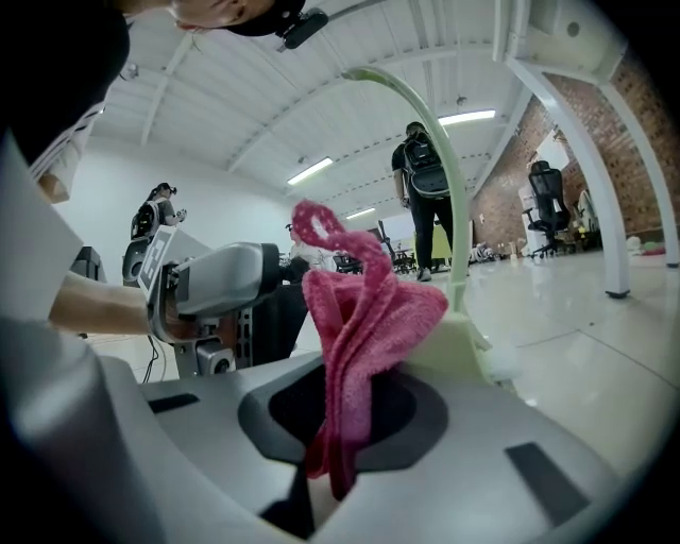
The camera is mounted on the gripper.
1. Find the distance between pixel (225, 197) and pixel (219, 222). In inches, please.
24.1 inches or so.
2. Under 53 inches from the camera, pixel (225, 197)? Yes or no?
No
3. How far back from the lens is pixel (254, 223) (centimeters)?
Roughly 329.2 centimeters.
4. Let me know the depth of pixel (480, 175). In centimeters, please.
Somewhere near 385.5 centimeters.
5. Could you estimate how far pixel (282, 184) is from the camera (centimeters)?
Roughly 393.9 centimeters.
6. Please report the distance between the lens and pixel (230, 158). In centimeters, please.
Somewhere near 252.7 centimeters.
